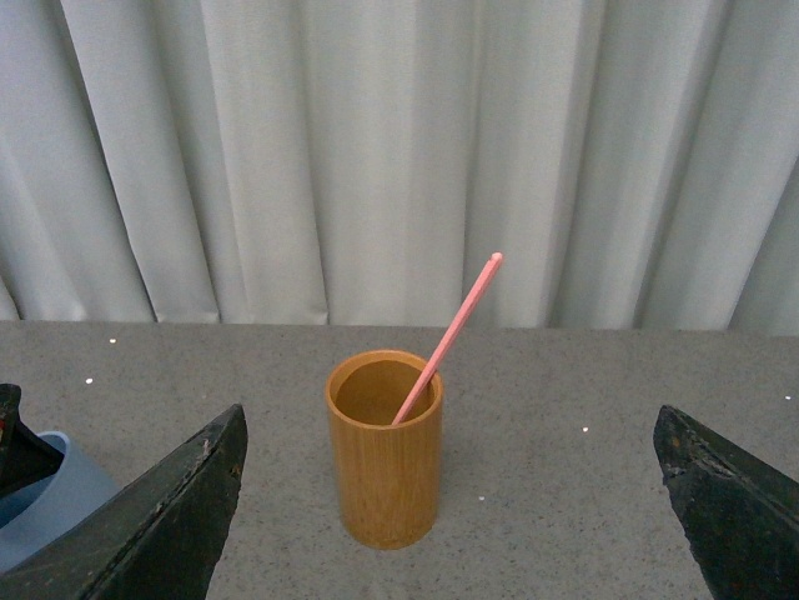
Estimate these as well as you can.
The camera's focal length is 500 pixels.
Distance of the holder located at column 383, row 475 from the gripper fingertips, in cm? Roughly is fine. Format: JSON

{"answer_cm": 25}

